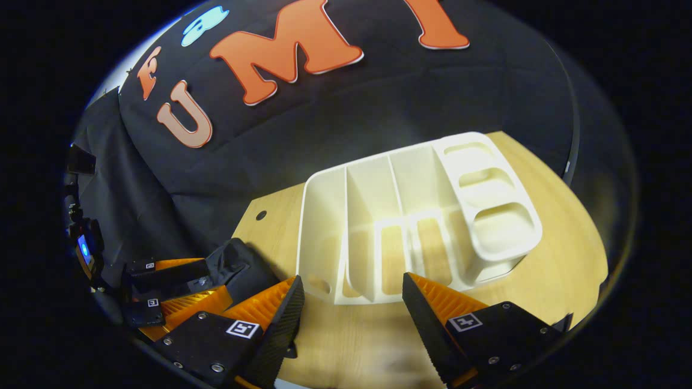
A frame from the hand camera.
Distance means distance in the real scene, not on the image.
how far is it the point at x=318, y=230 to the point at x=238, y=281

roughly 25.0 cm

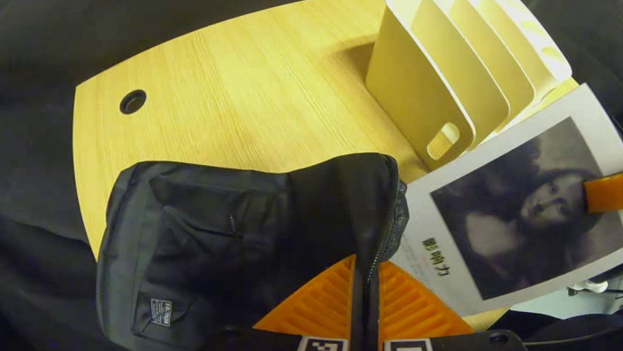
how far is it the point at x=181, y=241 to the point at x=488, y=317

roughly 44.4 cm

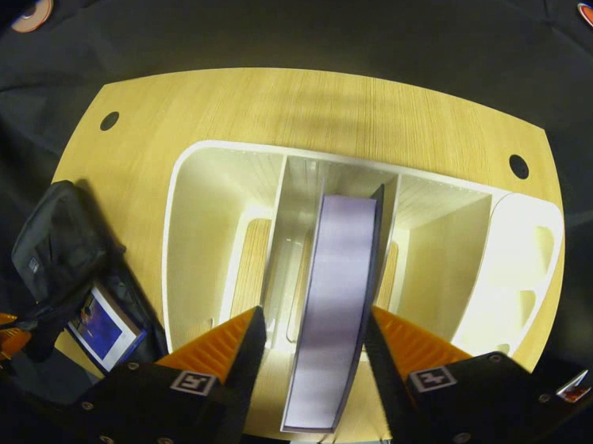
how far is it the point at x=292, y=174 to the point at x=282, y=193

roughly 2.5 cm

